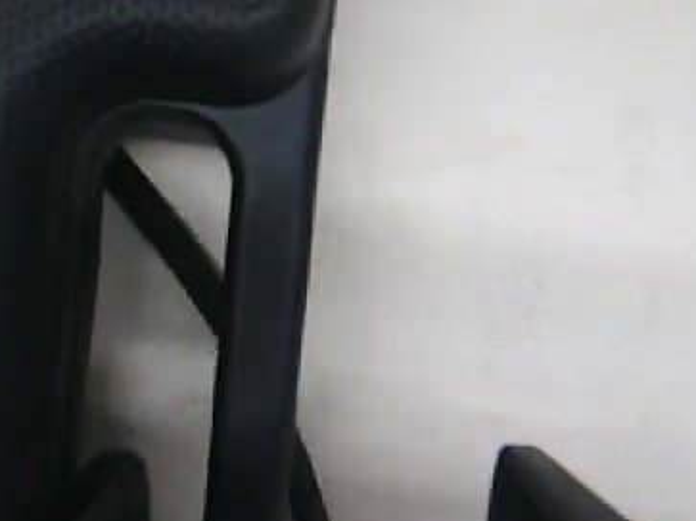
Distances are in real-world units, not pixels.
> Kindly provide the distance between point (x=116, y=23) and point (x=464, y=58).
9.0 cm
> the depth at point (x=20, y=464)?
12.6 cm
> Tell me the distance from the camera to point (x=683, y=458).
19.3 cm
